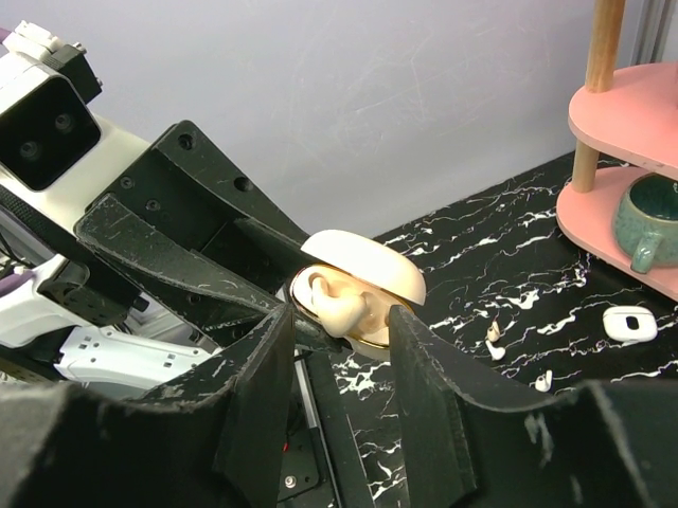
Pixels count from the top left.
- Is pixel 455,342 set back farther from the camera than pixel 48,215?
= Yes.
- Depth of pixel 623,205 from the viewer in millimeters? Number only.
= 507
- Compare the depth of pixel 81,210 and pixel 106,23; which is closer to the camera?
= pixel 81,210
- Give the depth of pixel 225,355 relative to the camera. Give it in millimeters. Number only.
= 97
- Depth of pixel 149,379 from the viewer in millimeters? Number only.
= 460
